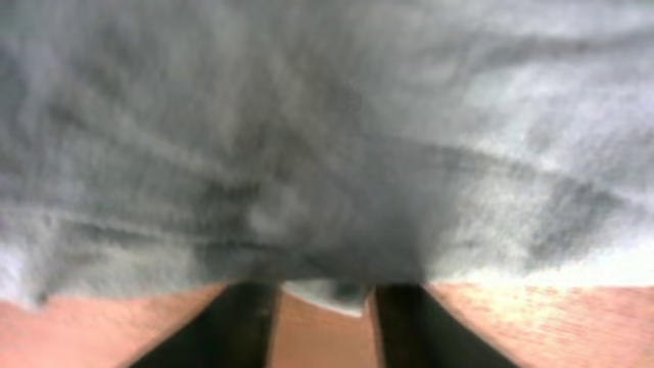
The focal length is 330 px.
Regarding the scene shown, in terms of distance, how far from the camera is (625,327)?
10.2 centimetres

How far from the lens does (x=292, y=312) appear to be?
0.11 m

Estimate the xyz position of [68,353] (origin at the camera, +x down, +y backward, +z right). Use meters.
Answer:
(0.072, -0.139, -0.108)

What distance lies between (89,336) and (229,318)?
0.354 feet

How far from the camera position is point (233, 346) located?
0.06 meters

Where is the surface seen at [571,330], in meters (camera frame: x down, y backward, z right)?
(0.047, -0.105, 0.079)

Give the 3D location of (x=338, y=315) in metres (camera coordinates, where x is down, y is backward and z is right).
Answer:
(0.044, -0.111, 0.005)

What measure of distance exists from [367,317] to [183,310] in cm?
6.5

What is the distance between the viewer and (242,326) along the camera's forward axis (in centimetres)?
6.8

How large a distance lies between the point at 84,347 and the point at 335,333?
106mm

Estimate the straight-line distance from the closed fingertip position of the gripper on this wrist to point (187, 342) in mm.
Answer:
45

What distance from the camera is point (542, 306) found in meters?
0.10

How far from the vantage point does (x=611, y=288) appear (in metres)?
0.10

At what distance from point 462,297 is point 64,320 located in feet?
0.48

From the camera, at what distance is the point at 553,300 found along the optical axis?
0.10 meters

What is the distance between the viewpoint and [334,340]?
0.12 meters

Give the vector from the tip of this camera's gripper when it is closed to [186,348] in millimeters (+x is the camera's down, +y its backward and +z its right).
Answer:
(-7, 40, -23)

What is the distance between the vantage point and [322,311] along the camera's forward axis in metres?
0.11

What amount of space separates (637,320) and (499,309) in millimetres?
40
